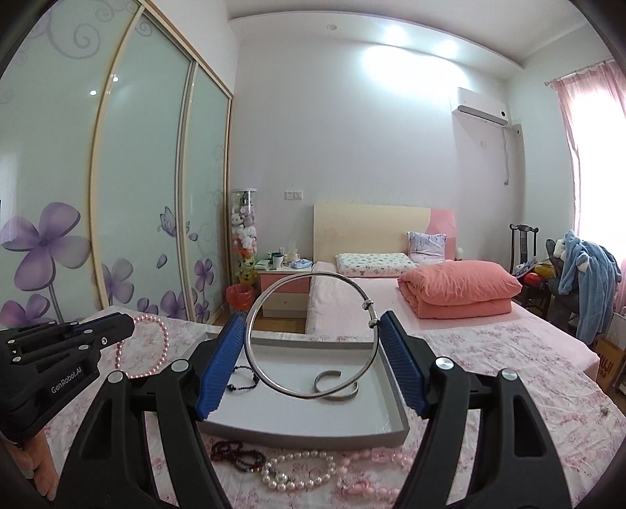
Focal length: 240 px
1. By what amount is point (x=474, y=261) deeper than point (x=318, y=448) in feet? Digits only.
3.6
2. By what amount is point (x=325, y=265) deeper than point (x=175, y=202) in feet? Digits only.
2.3
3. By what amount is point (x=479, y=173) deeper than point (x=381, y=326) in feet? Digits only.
6.8
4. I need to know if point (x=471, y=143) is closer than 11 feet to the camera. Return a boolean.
true
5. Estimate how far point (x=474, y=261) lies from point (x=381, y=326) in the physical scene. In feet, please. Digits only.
5.1
